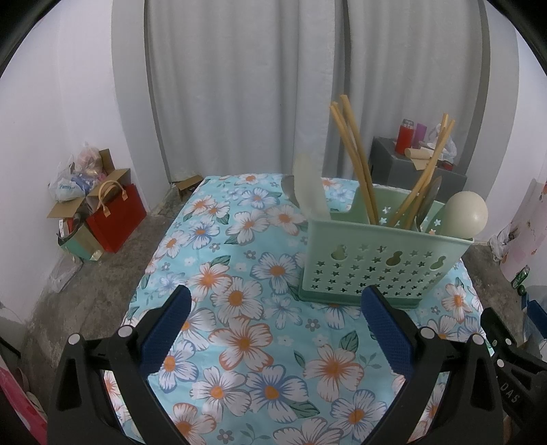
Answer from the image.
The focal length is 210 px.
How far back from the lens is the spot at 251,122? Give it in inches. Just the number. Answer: 39.7
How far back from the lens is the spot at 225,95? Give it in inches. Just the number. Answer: 35.9
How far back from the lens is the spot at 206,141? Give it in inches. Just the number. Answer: 43.4
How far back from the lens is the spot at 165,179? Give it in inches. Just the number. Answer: 49.7
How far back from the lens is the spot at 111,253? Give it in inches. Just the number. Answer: 36.2
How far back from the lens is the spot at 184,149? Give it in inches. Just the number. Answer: 46.9
